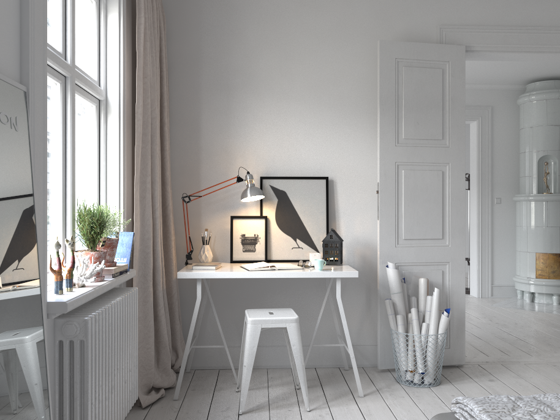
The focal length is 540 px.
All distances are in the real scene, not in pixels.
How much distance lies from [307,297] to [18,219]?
102 inches

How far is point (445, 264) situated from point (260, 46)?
6.81 feet

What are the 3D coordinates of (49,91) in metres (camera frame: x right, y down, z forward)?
(-0.99, -0.51, 2.34)

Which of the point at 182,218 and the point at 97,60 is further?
the point at 182,218

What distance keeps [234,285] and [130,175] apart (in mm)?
1196

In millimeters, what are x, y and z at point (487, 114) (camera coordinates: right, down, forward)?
(2712, -1246, 7081)

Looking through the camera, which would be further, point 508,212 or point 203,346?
point 508,212

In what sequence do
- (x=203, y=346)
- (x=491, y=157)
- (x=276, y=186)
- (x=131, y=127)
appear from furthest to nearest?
(x=491, y=157) → (x=276, y=186) → (x=203, y=346) → (x=131, y=127)

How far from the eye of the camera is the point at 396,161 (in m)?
3.85

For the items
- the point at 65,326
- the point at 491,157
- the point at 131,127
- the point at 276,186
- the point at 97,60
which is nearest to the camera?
the point at 65,326

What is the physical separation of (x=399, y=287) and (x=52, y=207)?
2.32 meters

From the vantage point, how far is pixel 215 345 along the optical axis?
394 centimetres

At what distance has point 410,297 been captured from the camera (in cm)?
381

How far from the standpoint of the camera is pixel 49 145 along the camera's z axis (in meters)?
2.34

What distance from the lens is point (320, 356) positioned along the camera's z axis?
13.0ft

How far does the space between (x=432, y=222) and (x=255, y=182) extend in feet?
4.28

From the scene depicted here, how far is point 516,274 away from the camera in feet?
22.6

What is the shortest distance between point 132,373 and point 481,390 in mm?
2169

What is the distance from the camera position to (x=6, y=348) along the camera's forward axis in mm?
1516

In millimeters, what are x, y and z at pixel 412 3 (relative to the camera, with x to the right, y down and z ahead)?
(977, -1518, 3994)

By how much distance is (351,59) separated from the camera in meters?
3.98

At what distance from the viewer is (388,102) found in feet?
12.6

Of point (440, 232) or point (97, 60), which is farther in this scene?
point (440, 232)
